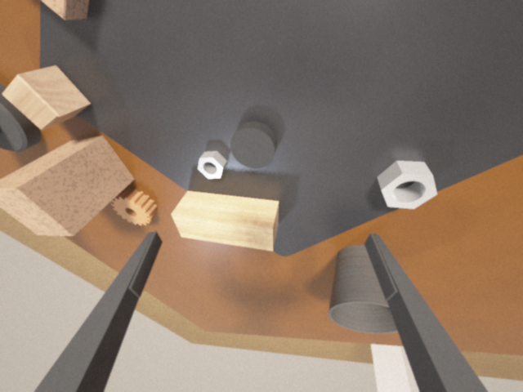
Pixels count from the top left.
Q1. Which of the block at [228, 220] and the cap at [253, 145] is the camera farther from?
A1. the block

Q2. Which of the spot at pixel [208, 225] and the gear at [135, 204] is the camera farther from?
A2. the gear at [135, 204]

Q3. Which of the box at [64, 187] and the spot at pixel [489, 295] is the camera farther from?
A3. the spot at pixel [489, 295]

